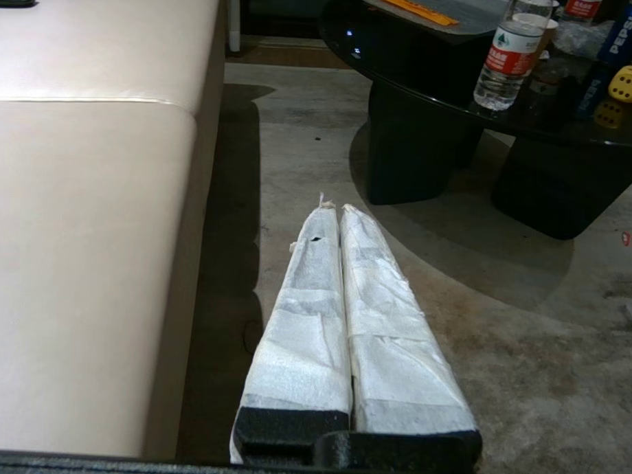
(1) Let me know whether point 581,397 is farther from the camera than 70 inches.
Solution: No.
(2) Find the depth of point 93,449. (in inches) Round it. Reply in plain English.
Solution: Around 11 inches.
(3) Range to point 200,115? (in inches) Round it. Reply in plain English.
Solution: It's 28 inches away.
(4) Depth estimate for point 544,446, please. (in inches) Round it. Reply in plain English.
Solution: That's 30 inches.
(5) Any idea how far point 450,258 is from point 200,115? (in inches) Round it. Reply in plain English.
Solution: Approximately 27 inches.
(6) Which of point 348,117 and point 606,227 is at the front, depth-wise? Reply in plain English.
Solution: The closer one is point 606,227.
(7) Estimate the camera's range to point 450,258. (in inches) Round it. Reply in plain English.
Solution: 43 inches or so.
(8) dist point 581,397 to point 544,446? (in inches) Round it. Reply in plain English.
Solution: Looks like 6 inches.
